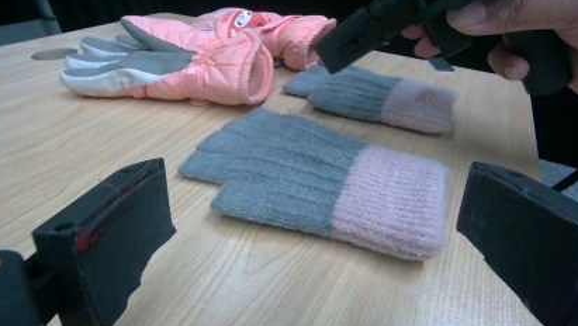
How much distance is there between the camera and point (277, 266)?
14.4 cm

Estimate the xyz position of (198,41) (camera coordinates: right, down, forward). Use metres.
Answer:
(-0.087, -0.117, 0.290)

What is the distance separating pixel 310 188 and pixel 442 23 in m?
0.125

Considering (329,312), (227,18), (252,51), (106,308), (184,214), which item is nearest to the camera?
(106,308)

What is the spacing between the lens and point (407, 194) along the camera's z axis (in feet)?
0.515

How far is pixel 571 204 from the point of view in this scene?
66mm

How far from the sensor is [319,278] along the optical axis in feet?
0.461

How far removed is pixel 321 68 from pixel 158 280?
0.267 metres

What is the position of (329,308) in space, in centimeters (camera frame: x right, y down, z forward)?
(1.7, 6.2, 12.9)

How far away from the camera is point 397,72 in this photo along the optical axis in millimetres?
357

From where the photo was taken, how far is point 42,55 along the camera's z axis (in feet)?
1.230

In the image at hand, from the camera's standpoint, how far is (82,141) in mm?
223

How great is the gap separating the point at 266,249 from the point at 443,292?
8.3 cm

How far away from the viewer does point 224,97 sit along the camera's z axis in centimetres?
25.0

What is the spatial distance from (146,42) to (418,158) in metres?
0.266

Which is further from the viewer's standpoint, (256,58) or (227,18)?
(227,18)

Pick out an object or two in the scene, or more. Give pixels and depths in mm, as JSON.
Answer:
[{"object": "pink cuff", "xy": [391, 201], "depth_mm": 154}]

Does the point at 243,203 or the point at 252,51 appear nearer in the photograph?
the point at 243,203
